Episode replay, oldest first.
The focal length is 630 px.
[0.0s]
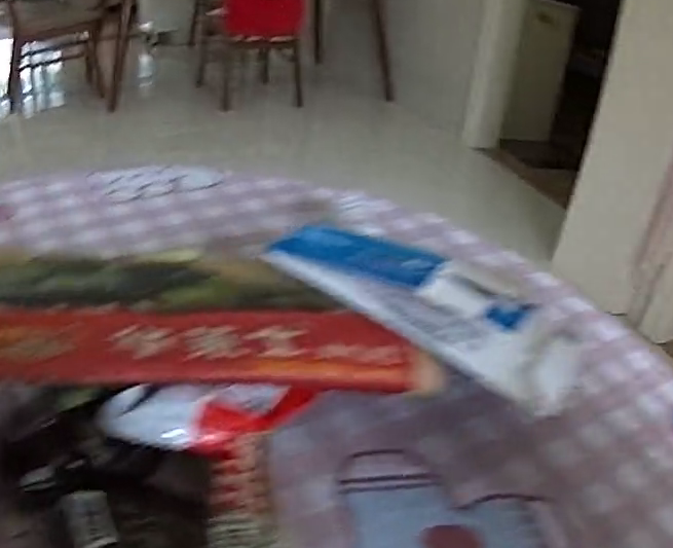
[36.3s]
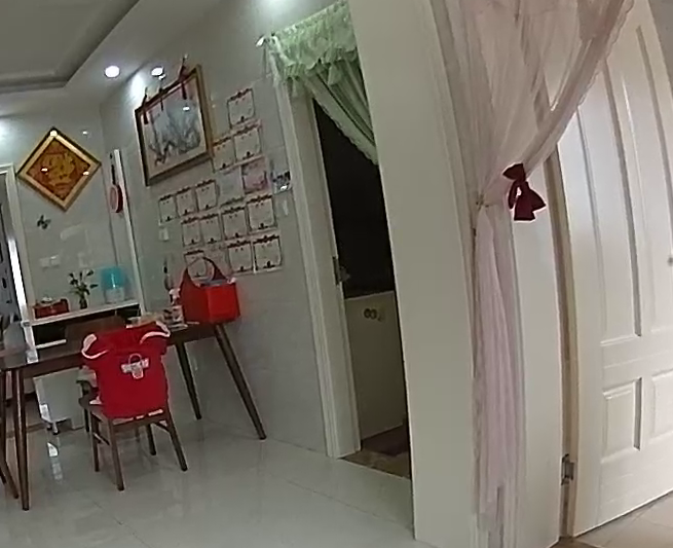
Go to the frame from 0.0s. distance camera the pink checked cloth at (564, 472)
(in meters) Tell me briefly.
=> Close to 0.24 m.
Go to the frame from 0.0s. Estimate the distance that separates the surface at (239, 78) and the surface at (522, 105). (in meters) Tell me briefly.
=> 1.51 m or so.
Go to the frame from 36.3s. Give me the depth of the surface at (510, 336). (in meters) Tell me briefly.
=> Roughly 1.92 m from the viewpoint.
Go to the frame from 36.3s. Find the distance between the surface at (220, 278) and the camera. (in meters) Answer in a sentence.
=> Its depth is about 3.91 m.
